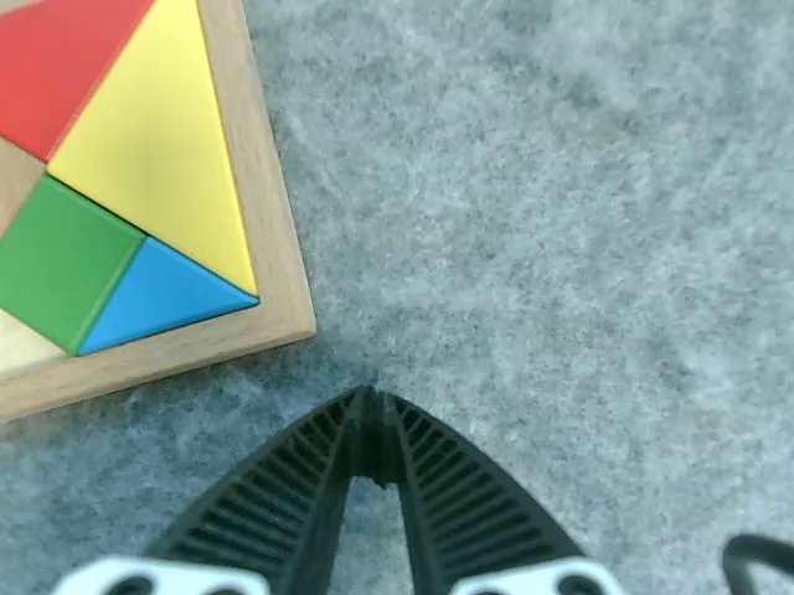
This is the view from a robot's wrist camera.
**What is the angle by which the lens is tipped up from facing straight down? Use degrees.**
Around 12 degrees

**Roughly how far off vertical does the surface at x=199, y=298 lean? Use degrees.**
Around 88 degrees

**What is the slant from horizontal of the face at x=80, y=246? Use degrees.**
Around 1 degree

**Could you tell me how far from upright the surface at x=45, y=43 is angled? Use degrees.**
Around 89 degrees

